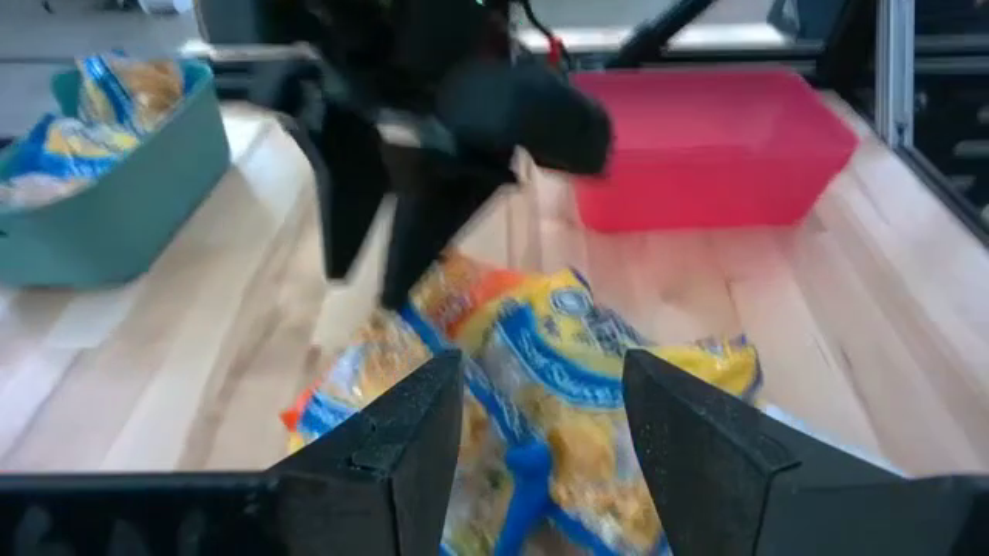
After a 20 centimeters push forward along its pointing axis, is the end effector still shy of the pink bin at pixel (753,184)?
Yes
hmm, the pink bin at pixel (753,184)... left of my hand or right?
Right
